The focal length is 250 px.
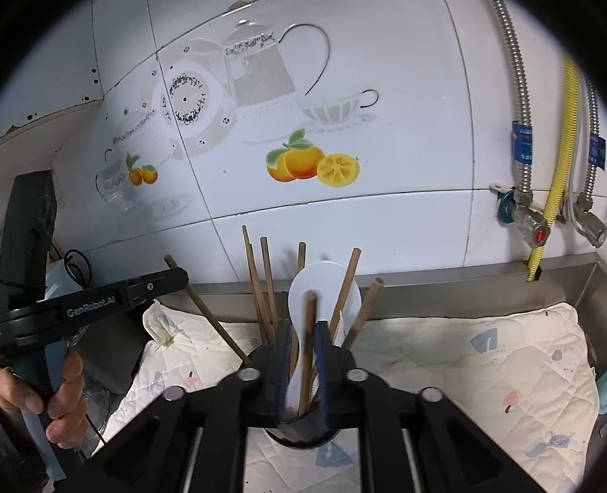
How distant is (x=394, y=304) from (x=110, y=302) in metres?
0.304

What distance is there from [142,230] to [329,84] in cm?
35.8

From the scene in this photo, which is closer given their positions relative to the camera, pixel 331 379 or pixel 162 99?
pixel 331 379

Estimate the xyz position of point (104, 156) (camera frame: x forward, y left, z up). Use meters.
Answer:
(0.282, 0.320, 0.152)

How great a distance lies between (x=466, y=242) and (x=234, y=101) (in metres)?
0.321

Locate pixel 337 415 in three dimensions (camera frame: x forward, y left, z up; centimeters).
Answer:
(6.2, -1.1, -5.1)

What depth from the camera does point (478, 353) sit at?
0.844 ft

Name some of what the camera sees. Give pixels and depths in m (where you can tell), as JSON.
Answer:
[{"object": "wooden chopstick", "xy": [309, 345]}, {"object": "white spoon", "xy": [324, 280], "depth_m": 0.230}, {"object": "quilted cloth", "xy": [480, 365], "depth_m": 0.246}]

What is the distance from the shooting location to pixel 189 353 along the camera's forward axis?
1.294ft

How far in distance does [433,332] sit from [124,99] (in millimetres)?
540

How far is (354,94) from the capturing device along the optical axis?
0.204m

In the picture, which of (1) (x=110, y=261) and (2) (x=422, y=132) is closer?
(2) (x=422, y=132)

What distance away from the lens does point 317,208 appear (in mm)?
280

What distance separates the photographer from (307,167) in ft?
0.838

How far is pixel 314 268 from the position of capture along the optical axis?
0.783 ft

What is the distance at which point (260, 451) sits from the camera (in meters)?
0.229

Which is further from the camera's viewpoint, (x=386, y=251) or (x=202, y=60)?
(x=386, y=251)

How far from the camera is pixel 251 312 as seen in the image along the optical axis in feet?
1.177
